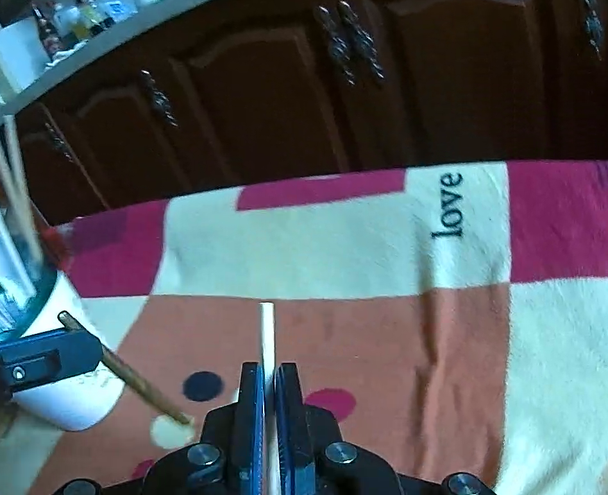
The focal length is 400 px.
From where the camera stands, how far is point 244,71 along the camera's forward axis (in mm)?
689

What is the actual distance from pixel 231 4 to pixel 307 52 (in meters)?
0.161

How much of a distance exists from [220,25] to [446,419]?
696 mm

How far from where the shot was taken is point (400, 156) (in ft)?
2.391

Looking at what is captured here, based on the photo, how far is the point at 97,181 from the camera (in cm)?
100.9

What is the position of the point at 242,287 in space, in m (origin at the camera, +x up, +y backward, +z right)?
(-0.036, -0.350, -0.055)

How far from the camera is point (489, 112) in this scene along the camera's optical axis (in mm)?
608

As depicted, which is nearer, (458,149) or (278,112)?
(458,149)

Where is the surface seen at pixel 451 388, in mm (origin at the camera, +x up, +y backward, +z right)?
(-86, -225, 94)

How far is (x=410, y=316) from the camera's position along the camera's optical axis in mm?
273

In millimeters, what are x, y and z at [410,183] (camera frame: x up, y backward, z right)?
(52, -312, 87)

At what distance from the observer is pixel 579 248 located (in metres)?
0.239

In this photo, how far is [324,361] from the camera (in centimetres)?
27.3

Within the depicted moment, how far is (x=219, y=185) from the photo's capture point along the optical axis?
90.8cm

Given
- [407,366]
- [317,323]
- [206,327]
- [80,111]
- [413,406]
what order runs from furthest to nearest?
[80,111]
[206,327]
[317,323]
[407,366]
[413,406]

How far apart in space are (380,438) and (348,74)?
59.8 cm

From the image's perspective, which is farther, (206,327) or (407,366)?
(206,327)

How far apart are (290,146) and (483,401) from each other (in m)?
0.658

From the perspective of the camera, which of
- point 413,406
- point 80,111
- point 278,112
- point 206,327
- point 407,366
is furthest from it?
point 80,111

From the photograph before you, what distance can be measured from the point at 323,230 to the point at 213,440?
0.259 m

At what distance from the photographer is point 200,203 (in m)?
0.397

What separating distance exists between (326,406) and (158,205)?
29.9cm

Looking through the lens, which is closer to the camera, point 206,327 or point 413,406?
point 413,406
